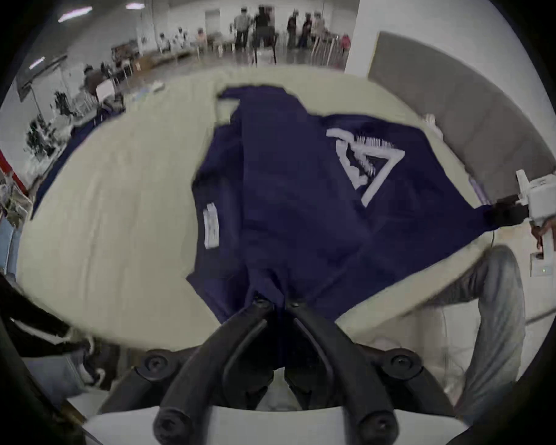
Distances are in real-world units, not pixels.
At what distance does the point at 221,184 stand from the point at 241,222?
0.064 metres

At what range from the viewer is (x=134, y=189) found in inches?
9.19

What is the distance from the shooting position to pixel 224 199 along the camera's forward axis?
0.193 meters

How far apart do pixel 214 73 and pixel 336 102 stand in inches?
23.22

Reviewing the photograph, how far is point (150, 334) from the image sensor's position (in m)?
0.141

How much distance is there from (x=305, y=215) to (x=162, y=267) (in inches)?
7.27

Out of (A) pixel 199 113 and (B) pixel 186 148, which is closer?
(B) pixel 186 148

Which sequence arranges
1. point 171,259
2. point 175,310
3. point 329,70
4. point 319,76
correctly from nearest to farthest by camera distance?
point 175,310
point 171,259
point 319,76
point 329,70

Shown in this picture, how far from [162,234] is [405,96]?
109.9 cm

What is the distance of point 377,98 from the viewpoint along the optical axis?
1.685 feet

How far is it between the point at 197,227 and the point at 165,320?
4.89 inches

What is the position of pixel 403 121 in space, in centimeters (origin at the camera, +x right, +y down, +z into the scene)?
(43.6, -35.0, 43.2)

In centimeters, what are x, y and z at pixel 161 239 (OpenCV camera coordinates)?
(-15.5, 2.3, 19.8)

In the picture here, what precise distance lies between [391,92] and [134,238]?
1.199 m

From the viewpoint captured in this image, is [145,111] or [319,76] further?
[319,76]

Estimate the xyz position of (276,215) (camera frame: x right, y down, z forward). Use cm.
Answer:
(-0.1, -0.8, 17.6)

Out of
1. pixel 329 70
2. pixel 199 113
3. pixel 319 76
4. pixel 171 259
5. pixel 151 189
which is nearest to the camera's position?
pixel 171 259

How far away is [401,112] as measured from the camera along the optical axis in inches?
19.10

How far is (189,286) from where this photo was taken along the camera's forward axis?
6.89 inches

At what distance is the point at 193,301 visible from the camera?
0.551ft

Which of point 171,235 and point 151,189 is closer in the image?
point 171,235

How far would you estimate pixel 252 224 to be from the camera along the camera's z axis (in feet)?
0.567

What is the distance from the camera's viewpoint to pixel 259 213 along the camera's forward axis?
0.175 m
